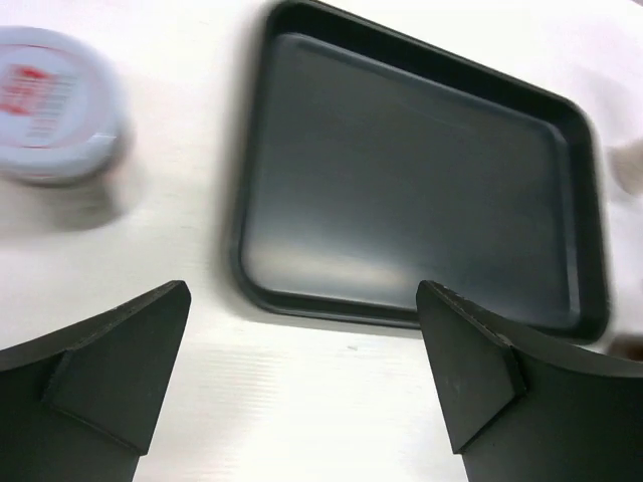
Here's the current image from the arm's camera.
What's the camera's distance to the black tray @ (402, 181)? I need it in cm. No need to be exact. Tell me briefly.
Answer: The z-distance from the camera to the black tray @ (402, 181) is 32 centimetres.
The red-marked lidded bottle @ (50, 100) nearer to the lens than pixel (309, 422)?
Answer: yes
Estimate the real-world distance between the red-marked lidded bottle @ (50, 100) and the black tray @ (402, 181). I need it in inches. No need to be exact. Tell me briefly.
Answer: The distance from the red-marked lidded bottle @ (50, 100) to the black tray @ (402, 181) is 10 inches.
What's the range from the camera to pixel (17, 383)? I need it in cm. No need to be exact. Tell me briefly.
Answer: The distance between the lens and pixel (17, 383) is 7 centimetres.
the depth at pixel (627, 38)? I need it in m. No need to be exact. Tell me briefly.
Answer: Along the camera's viewing axis, pixel (627, 38) is 0.48 metres out.
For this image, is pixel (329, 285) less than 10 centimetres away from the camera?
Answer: no
